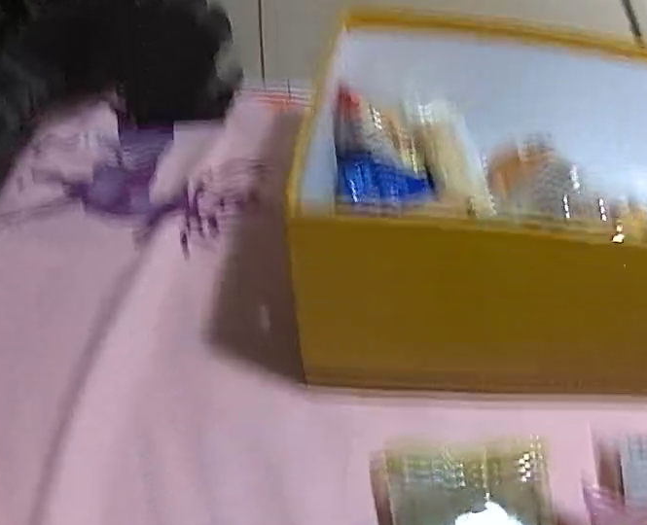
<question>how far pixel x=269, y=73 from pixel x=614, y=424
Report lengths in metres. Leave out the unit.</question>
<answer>0.449</answer>
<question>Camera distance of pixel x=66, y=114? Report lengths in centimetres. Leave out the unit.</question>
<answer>53.0</answer>
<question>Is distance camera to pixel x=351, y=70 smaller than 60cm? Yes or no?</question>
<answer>yes</answer>
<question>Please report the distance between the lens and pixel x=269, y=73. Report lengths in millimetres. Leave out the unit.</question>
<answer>570</answer>
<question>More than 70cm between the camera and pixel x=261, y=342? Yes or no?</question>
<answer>no</answer>
